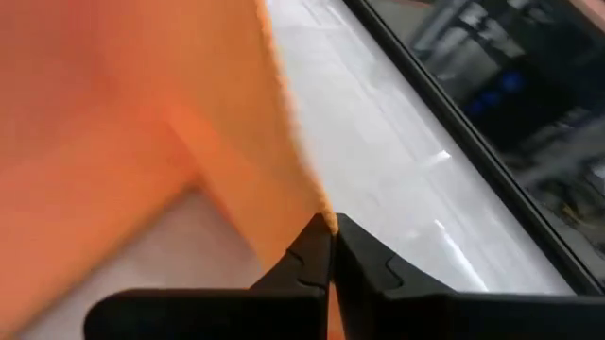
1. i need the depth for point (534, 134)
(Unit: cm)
around 200.3 centimetres
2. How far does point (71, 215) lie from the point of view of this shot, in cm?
around 15.9 centimetres
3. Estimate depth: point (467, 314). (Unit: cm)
around 3.5 centimetres
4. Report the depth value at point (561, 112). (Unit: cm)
around 186.2 centimetres
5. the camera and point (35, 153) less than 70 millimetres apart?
no
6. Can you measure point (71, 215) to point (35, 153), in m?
around 0.043 metres
